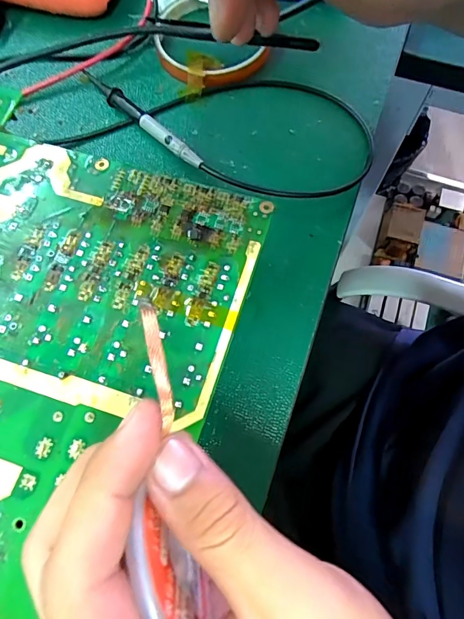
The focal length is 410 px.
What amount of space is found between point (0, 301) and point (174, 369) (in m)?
0.09

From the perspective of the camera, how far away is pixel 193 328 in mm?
194

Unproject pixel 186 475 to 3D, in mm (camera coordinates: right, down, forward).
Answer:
(-13, 46, 113)

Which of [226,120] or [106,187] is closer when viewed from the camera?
[106,187]

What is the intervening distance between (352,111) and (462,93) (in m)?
0.12

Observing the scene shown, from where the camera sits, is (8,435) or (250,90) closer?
(8,435)

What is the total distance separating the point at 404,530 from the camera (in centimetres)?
27.9

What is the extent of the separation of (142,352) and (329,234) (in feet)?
0.44

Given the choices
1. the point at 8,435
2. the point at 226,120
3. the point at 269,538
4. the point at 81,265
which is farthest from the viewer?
the point at 226,120

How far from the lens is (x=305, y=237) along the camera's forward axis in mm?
248

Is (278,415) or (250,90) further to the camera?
(250,90)

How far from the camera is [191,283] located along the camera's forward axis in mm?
202

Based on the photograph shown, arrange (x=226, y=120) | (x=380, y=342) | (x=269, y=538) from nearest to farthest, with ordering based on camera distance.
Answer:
(x=269, y=538) < (x=226, y=120) < (x=380, y=342)

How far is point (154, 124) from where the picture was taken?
0.864 ft

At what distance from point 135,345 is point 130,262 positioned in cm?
4.3

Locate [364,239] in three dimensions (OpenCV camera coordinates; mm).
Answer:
(289, -154, 894)

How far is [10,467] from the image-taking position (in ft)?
0.58

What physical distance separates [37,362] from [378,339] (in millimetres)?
343

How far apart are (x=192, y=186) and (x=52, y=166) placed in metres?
0.08

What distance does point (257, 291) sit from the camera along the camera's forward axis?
237 mm

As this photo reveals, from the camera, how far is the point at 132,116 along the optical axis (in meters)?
0.27

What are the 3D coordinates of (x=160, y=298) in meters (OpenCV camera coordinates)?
(-0.035, -0.005, 0.200)

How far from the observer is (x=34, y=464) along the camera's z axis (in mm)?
176
